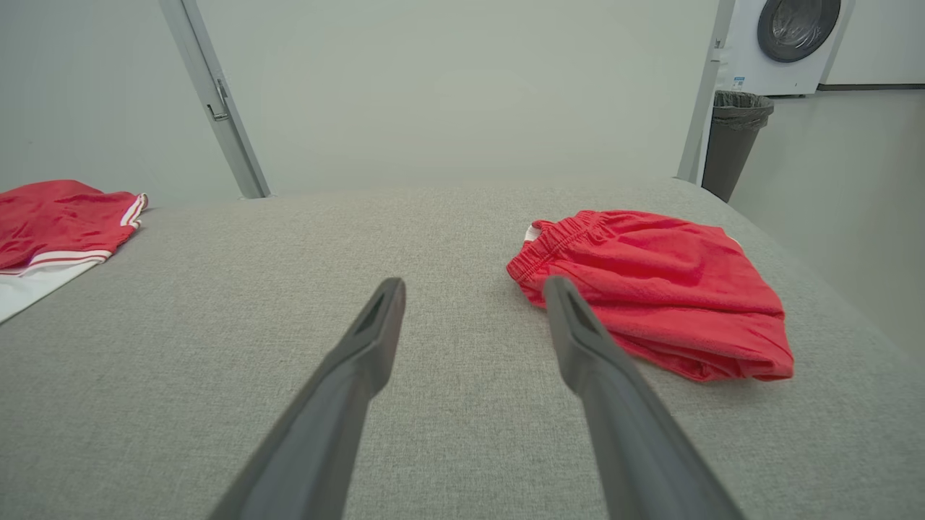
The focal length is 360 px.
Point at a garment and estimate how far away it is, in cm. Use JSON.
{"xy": [676, 291], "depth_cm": 22.0}
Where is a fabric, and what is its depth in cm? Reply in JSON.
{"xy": [162, 356], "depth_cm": 25.4}
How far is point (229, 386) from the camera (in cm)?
23.2
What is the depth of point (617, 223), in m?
0.28
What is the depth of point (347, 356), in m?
0.08
